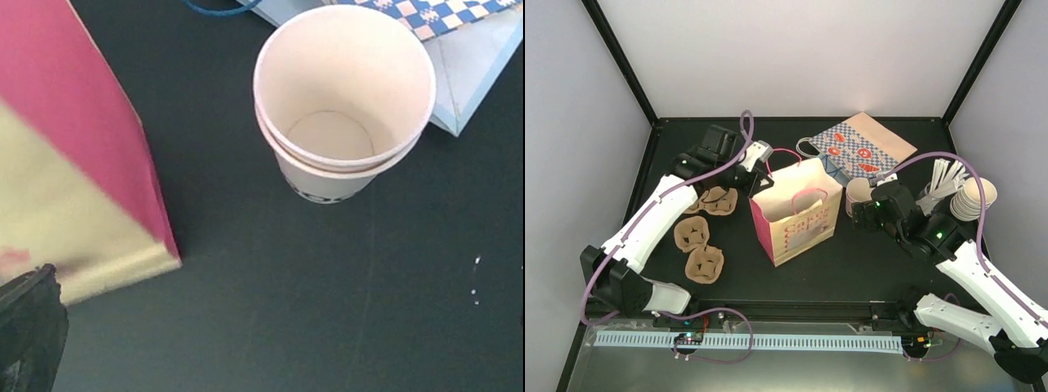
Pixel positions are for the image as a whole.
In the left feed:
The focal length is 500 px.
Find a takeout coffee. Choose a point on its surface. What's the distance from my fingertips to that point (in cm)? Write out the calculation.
Where the fingertips would meet: pixel (294, 295), depth: about 9.6 cm
Takeout coffee: pixel (342, 101), depth: about 32.8 cm
Ahead = object depth - fingertip depth = 32.8 - 9.6 = 23.2 cm
Right of the fingertips: about 3.8 cm
Down from the fingertips: about -4.7 cm
Straight-line distance = sqrt(ahead^2 + right^2 + down^2) = sqrt(23.2^2 + 3.8^2 + (-4.7)^2) = 24.0 cm
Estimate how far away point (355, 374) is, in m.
0.305
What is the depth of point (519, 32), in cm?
38.3
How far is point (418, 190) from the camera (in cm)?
35.0
